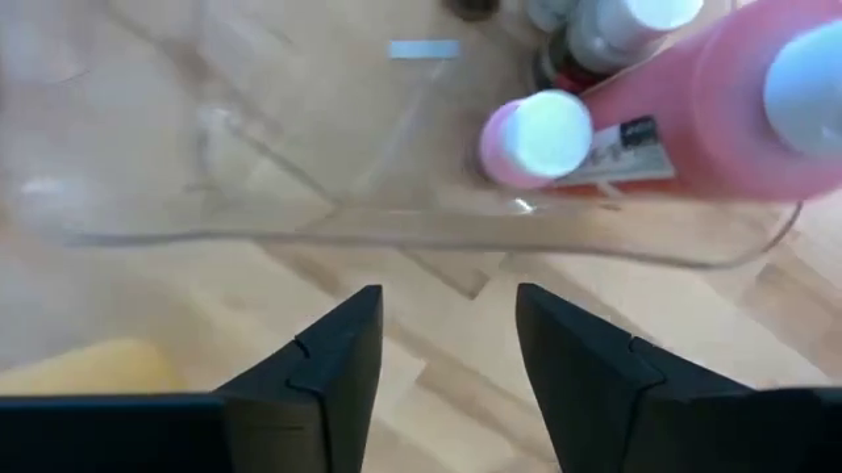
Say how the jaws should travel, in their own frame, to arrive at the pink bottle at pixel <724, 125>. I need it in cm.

right by 6.0 cm, up by 4.5 cm, forward by 0.4 cm

